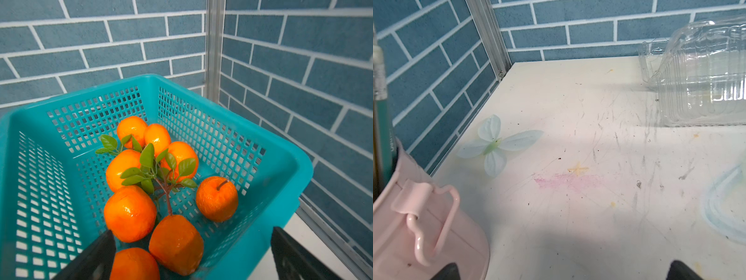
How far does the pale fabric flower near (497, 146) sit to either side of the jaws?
left: 8.9 cm
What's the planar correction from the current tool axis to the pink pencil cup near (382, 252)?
left: 8.5 cm and up: 0.1 cm
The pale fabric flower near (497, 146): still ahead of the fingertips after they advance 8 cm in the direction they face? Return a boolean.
true
